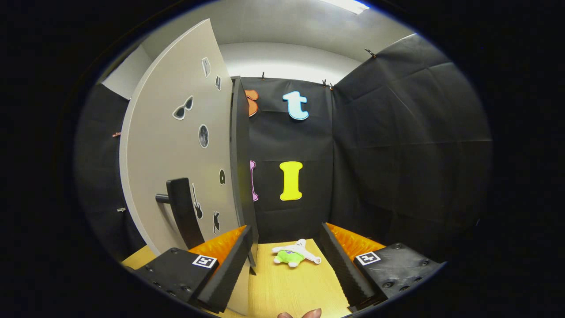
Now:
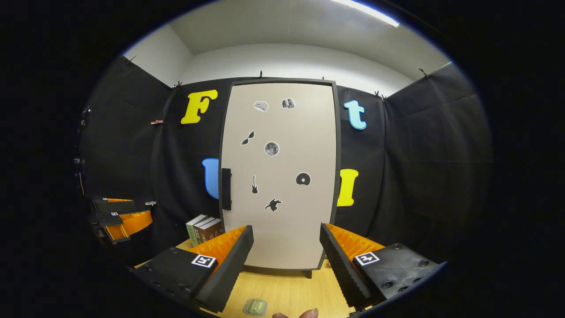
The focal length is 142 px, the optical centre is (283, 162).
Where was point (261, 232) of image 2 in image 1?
hidden
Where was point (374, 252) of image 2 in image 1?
on the gripper
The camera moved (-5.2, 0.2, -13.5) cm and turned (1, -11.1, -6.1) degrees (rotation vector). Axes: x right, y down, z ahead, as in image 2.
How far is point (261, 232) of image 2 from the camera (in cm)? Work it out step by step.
In image 1: hidden, so can't triangulate
Depth by eye ≈ 40.5 cm
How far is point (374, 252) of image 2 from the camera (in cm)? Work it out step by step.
In image 1: it moves with the camera, so can't triangulate
Depth by eye ≈ 6.1 cm
